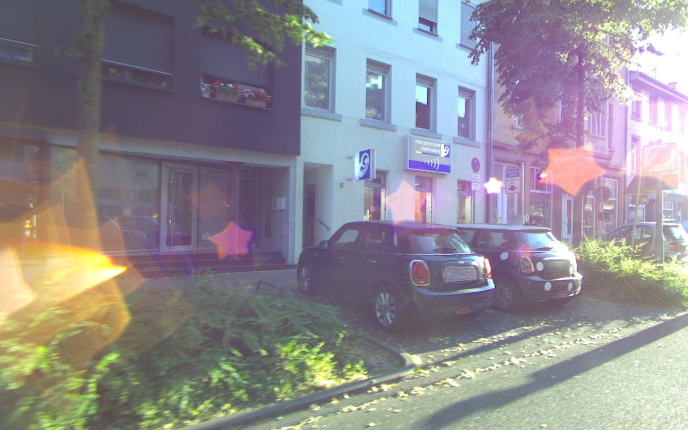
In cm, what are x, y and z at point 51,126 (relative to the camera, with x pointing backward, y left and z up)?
(-788, 604, 175)

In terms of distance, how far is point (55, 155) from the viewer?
806 centimetres

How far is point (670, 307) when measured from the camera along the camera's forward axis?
7.12m

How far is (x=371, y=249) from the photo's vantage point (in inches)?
219

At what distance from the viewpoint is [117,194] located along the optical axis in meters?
9.00

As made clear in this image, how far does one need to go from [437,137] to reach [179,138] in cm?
884

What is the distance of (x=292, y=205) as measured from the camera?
10.9 metres

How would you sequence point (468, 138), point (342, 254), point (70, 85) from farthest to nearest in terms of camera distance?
point (468, 138)
point (342, 254)
point (70, 85)

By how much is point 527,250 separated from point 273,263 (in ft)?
21.2

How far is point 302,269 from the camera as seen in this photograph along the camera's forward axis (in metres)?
7.41

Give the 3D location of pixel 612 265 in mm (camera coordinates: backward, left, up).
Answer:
(-8163, -5655, -1018)

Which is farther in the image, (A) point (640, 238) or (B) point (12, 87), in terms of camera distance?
(A) point (640, 238)

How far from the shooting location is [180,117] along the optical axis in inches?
356

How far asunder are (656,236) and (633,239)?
1.86 ft

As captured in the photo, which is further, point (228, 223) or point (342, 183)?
point (342, 183)

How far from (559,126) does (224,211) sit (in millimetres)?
9265

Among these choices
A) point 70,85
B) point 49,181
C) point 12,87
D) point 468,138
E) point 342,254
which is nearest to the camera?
point 70,85

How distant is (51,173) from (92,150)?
572cm

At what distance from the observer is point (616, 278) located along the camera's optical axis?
25.6ft

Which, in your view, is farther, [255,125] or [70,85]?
[255,125]

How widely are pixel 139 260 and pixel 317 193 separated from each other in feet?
17.7

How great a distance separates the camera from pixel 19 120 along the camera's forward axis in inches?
293

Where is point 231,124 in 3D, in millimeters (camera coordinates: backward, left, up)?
(-9741, 2861, 2208)
